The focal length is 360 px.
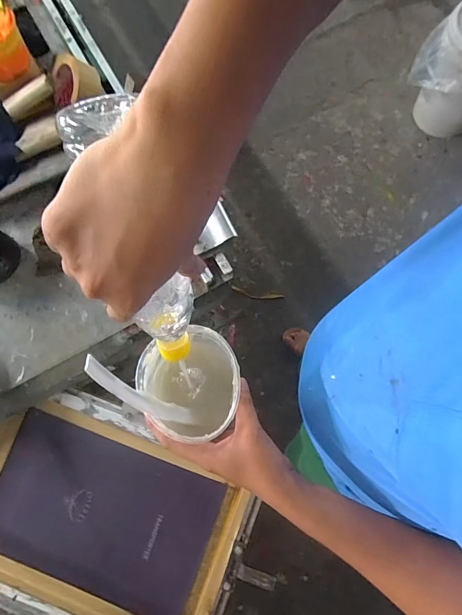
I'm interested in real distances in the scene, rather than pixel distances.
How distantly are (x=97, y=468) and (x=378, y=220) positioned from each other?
1414mm

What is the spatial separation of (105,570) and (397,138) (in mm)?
1863

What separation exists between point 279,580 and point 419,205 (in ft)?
5.007

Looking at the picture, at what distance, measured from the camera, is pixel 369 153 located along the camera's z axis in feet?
5.390

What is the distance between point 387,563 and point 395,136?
1755 mm

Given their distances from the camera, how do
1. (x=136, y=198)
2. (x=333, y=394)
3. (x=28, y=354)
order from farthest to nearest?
1. (x=28, y=354)
2. (x=333, y=394)
3. (x=136, y=198)

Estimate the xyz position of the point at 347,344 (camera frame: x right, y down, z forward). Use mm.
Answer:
(115, 38, 353)

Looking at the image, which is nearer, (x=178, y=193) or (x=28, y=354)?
(x=178, y=193)

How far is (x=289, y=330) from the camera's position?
141.6cm

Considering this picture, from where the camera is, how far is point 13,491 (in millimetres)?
617

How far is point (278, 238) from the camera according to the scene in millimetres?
1552

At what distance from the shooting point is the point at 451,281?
0.253 m

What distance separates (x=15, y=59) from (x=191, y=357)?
2.234 ft

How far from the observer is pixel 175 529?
2.065ft

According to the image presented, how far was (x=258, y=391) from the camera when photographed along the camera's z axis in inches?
52.94

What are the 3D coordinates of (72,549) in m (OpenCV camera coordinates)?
(-0.290, 0.444, 0.611)

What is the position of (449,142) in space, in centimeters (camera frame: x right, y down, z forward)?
(92.3, -69.1, 161.2)

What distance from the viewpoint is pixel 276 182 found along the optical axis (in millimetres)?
1607

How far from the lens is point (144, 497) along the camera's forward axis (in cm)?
64.0

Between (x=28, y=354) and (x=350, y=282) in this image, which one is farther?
(x=350, y=282)

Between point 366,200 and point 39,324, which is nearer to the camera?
point 39,324

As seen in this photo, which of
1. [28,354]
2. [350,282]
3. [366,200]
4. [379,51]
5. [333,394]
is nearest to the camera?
[333,394]

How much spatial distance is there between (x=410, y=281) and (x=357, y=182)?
1.455 meters
